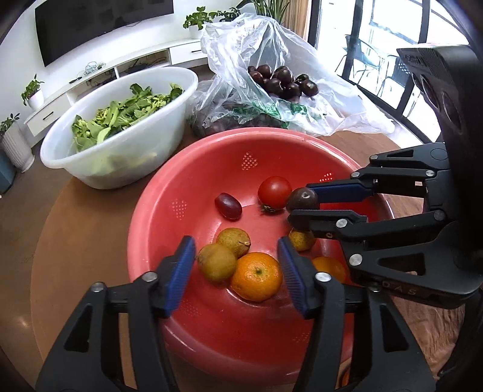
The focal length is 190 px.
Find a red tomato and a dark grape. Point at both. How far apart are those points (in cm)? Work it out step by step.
Red tomato: pixel (275, 193), depth ≈ 16.3 cm
Dark grape: pixel (228, 206), depth ≈ 16.5 cm
Gap across the image ≈ 4.3 cm
Depth gap = 16.5 − 16.3 = 0.2 cm
Distance = √(gap across the image² + depth gap²) = √(4.3² + 0.2²) = 4.3 cm
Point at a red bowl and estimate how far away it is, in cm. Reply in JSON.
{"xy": [272, 133], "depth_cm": 16.3}
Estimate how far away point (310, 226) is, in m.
0.12
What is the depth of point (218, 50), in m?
0.18
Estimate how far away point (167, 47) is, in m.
1.15
